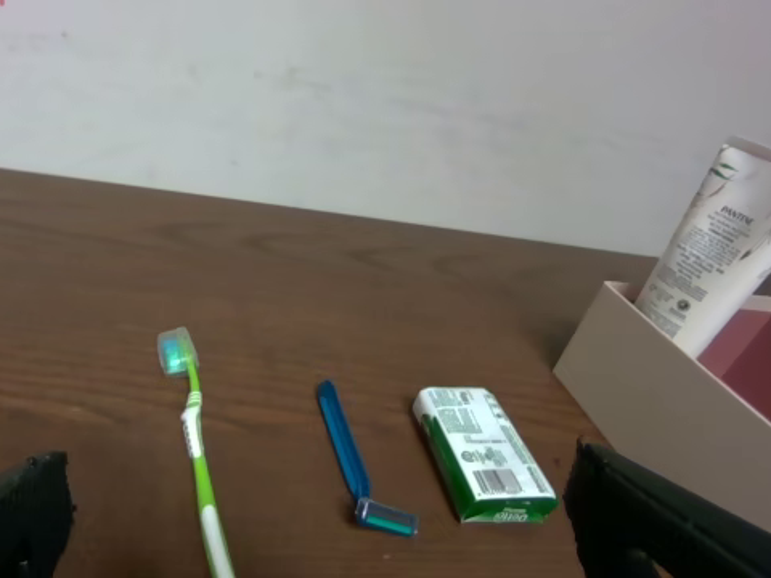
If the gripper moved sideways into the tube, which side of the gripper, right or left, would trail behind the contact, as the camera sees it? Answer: left
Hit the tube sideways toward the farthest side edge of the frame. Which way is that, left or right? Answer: left
